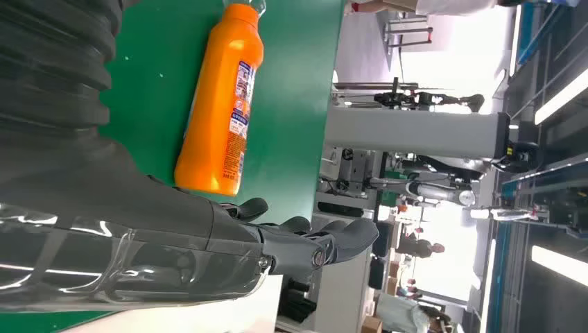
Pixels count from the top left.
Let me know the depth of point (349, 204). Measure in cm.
220.1 centimetres

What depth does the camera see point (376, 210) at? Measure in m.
2.145 metres

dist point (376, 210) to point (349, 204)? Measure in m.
0.197 metres

